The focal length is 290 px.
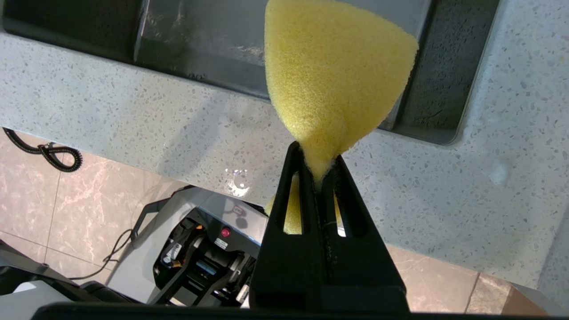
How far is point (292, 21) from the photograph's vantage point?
100 millimetres

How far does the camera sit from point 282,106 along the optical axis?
0.339 feet

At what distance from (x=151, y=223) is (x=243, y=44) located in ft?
2.67

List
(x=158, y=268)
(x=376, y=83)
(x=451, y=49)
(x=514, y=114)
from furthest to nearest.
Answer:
(x=158, y=268)
(x=451, y=49)
(x=514, y=114)
(x=376, y=83)

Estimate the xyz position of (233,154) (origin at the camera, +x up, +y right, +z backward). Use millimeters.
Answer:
(6, -52, -286)

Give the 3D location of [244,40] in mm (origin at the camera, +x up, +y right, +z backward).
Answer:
(216, -75, -517)

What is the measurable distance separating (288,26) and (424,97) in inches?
13.29

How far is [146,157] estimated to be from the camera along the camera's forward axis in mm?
301

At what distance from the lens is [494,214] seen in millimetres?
257

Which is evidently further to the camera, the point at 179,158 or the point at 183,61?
the point at 183,61

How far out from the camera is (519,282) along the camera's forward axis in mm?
258

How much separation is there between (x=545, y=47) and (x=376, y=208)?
20.0 centimetres

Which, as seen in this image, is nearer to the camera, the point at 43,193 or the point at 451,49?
the point at 451,49

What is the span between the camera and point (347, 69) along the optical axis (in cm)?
9.9

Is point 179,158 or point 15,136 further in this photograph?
point 15,136

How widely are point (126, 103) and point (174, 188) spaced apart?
103.8 cm

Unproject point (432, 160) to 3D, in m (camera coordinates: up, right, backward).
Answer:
(0.000, 0.134, -0.261)

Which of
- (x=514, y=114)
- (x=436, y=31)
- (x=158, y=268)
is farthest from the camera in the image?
(x=158, y=268)

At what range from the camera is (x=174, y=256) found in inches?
40.86

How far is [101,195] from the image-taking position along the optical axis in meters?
1.33

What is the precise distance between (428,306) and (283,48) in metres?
1.36

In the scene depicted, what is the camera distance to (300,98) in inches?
3.95

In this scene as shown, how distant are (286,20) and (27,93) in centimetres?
36.0
